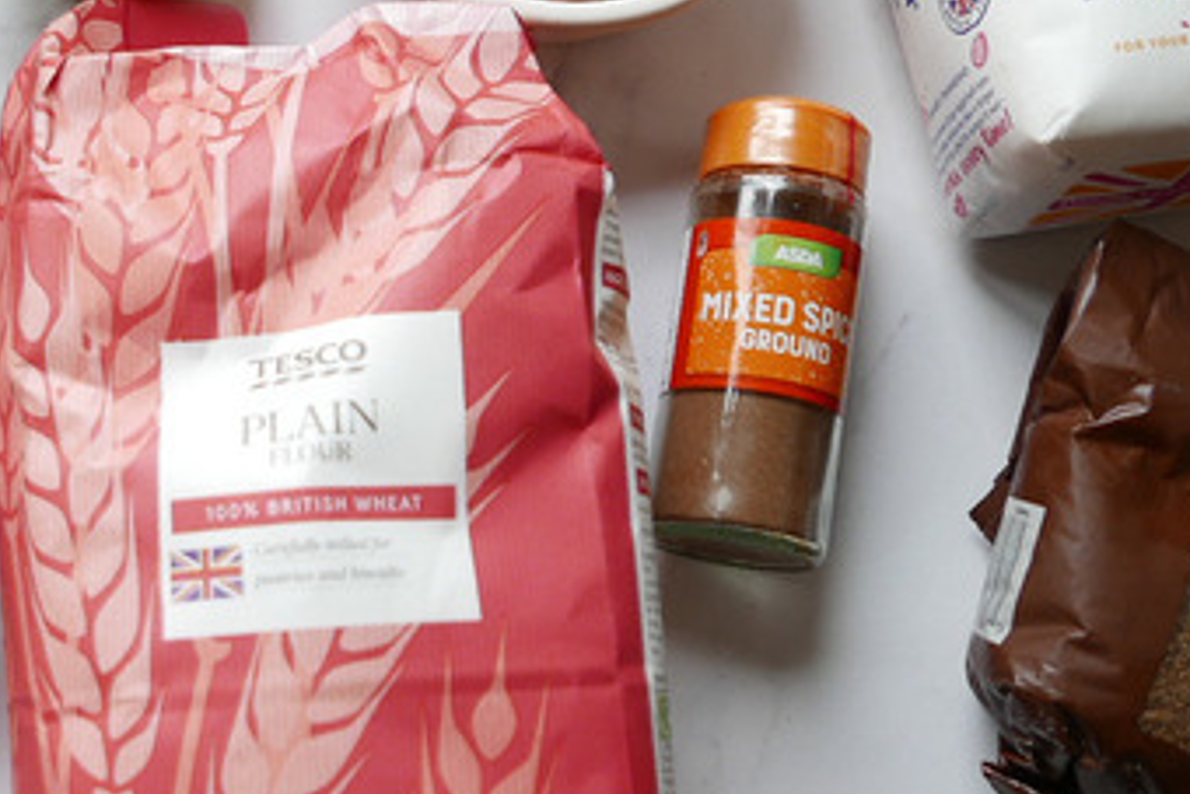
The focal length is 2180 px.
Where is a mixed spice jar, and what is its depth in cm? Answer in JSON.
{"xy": [764, 337], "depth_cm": 46.7}
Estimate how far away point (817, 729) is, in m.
0.492
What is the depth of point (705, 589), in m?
0.496
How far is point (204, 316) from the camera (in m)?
0.438
